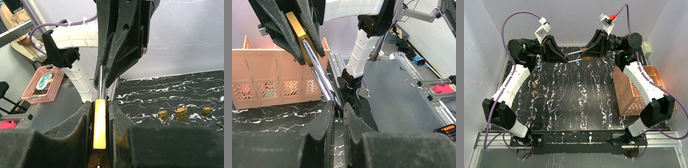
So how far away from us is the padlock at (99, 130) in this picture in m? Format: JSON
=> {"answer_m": 0.11}
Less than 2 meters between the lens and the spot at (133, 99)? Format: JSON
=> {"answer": true}
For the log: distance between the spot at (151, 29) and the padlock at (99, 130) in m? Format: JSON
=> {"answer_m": 0.69}
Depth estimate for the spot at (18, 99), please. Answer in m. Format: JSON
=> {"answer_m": 2.39}
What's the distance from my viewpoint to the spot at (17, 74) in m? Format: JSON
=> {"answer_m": 2.45}
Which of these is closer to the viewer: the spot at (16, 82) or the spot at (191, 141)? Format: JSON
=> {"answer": "spot at (191, 141)"}
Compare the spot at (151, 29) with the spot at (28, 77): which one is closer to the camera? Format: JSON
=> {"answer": "spot at (151, 29)"}
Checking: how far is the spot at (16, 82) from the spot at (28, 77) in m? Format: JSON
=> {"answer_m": 0.28}
